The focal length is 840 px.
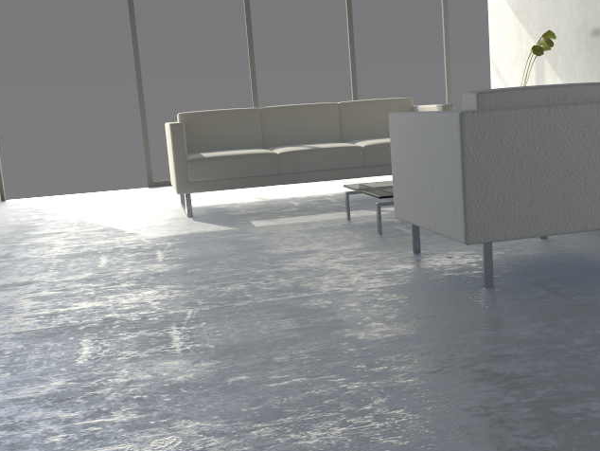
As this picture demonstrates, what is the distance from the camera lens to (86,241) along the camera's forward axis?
15.3ft

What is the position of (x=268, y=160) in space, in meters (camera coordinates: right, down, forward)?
(-0.20, -0.41, 5.41)

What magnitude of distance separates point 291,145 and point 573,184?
10.8 ft

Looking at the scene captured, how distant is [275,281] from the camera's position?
125 inches

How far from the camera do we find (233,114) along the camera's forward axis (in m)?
5.93

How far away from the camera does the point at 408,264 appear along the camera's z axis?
3.30 meters

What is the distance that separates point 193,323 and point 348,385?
2.75 feet

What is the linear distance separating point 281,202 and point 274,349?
3587mm

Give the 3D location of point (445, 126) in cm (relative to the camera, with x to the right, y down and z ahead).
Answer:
(49, -34, 283)

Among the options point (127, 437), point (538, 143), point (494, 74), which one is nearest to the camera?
point (127, 437)

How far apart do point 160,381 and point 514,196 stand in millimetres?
1339

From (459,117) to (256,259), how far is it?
1.32 m

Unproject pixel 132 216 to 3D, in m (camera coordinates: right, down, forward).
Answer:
(-1.11, -0.06, 5.66)

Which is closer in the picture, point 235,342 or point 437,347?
point 437,347

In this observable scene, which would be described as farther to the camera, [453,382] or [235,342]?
[235,342]

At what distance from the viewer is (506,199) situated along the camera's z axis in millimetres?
2756

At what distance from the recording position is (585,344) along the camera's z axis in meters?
2.09

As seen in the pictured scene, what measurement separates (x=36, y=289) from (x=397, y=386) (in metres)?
1.97

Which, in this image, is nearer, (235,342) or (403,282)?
(235,342)

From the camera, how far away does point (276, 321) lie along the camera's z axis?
8.48 feet

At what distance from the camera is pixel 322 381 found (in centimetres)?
199

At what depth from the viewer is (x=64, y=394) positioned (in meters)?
2.06

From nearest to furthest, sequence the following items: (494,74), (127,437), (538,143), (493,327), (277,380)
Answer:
(127,437) < (277,380) < (493,327) < (538,143) < (494,74)
